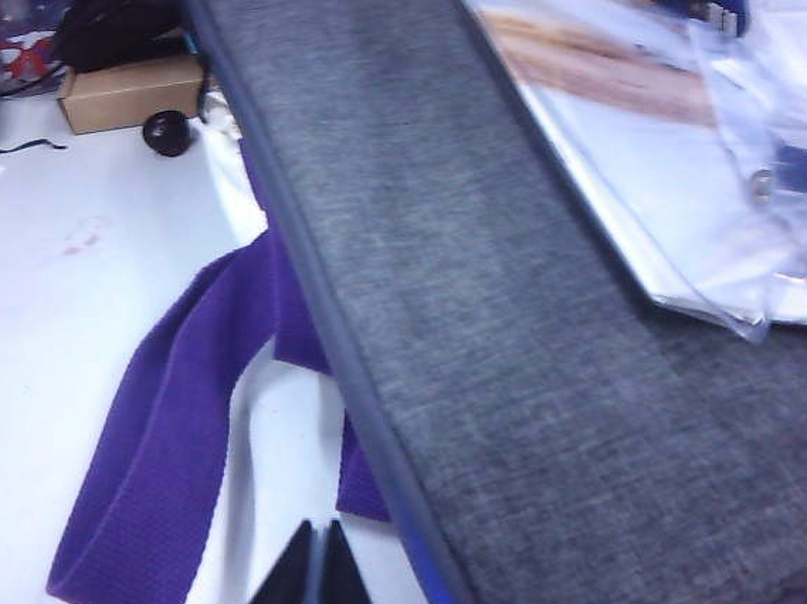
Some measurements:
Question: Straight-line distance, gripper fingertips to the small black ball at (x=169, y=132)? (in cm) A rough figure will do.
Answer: 37 cm

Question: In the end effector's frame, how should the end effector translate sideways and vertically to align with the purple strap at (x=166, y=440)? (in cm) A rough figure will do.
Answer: left by 6 cm, down by 6 cm

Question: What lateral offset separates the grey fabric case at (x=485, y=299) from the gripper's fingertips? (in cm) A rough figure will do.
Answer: right by 4 cm

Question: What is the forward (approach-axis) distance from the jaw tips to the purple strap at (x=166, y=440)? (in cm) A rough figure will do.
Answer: 8 cm

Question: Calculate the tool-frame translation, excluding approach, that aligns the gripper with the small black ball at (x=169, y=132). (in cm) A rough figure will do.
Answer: left by 13 cm, down by 5 cm

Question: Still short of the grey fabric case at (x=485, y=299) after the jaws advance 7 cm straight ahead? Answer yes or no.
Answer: yes

